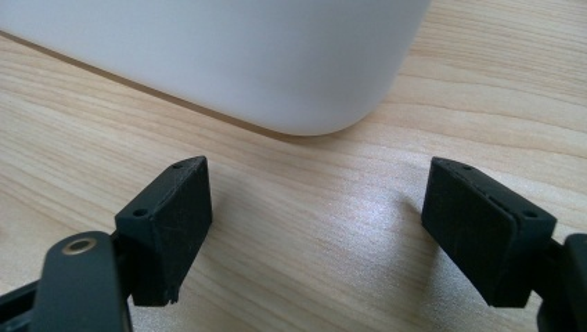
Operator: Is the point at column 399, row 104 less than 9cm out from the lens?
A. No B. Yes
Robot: A.
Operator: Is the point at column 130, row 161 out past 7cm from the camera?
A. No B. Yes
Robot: B.
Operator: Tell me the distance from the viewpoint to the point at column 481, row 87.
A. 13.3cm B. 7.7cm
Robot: A.
